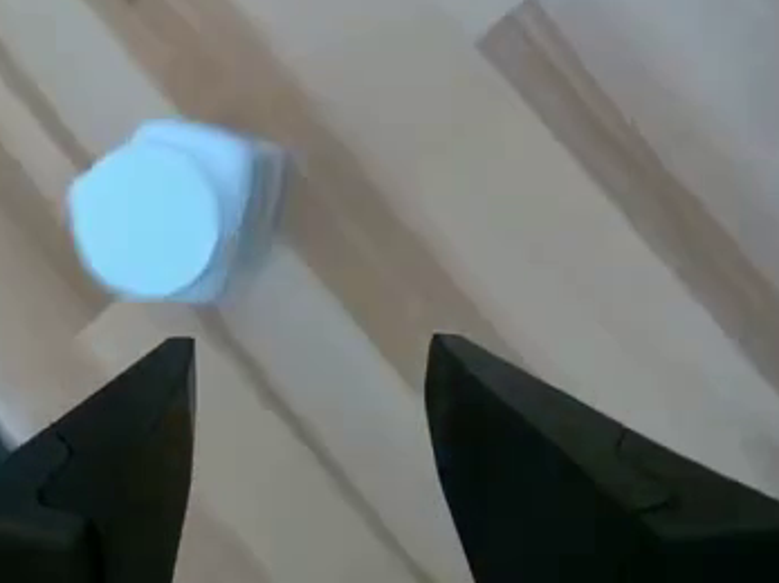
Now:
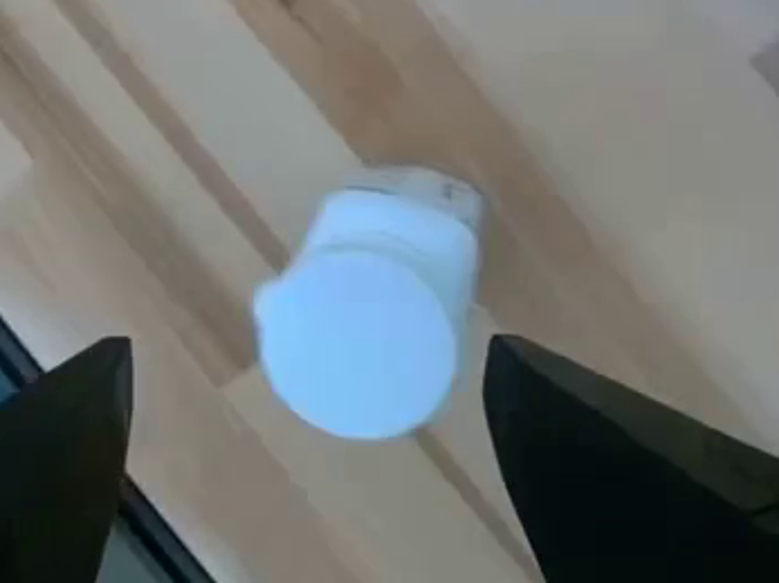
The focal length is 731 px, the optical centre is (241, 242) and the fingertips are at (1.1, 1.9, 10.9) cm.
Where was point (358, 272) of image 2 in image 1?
[148, 162]
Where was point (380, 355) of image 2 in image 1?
[163, 226]
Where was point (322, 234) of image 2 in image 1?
[130, 147]
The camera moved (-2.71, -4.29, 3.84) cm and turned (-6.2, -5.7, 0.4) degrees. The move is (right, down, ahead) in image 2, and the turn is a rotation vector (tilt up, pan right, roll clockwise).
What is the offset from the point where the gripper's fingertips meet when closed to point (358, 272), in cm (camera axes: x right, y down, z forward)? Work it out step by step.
Same point in image 1: (148, 162)
Lens distortion: small
With the camera's turn undone = (148, 162) rotated by (6.2, 5.7, -0.4) degrees = (219, 82)
Disparity in y = 82 - 272 = -190 px
Pixels from centre = 82 - 242 = -160 px
Depth = (focal length * move down - pixels from centre * move ahead) / disparity = (731 * (-4.29) - (-160) * 3.84) / (-190) = (-3135.99 - (-614.4)) / (-190) = -2521.59 / (-190) = 13.3 cm
Right of the camera = (x - centre x) * depth / focal length = (358 - 241) * 13.3 / 731 = 2.1 cm
Down from the camera = (y - centre y) * depth / focal length = (272 - 242) * 13.3 / 731 = 0.5 cm
From the fingertips = (right, down, depth) - fingertips = (2.1, 0.5, 13.3) - (1.1, 1.9, 10.9) = (1.0, -1.4, 2.4) cm
Would the fingertips close on that exact spot? no
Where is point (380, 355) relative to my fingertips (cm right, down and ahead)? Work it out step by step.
Same point in image 1: (163, 226)
Lens distortion: small
With the camera's turn undone = (163, 226) rotated by (6.2, 5.7, -0.4) degrees = (235, 147)
Disparity in y = 147 - 355 = -208 px
Pixels from centre = 147 - 242 = -95 px
Depth = (focal length * move down - pixels from centre * move ahead) / disparity = (731 * (-4.29) - (-95) * 3.84) / (-208) = (-3135.99 - (-364.8)) / (-208) = -2771.19 / (-208) = 13.3 cm
Right of the camera = (x - centre x) * depth / focal length = (380 - 241) * 13.3 / 731 = 2.5 cm
Down from the camera = (y - centre y) * depth / focal length = (355 - 242) * 13.3 / 731 = 2.1 cm
From the fingertips = (right, down, depth) - fingertips = (2.5, 2.1, 13.3) - (1.1, 1.9, 10.9) = (1.4, 0.2, 2.4) cm
Would the fingertips close on that exact spot? no
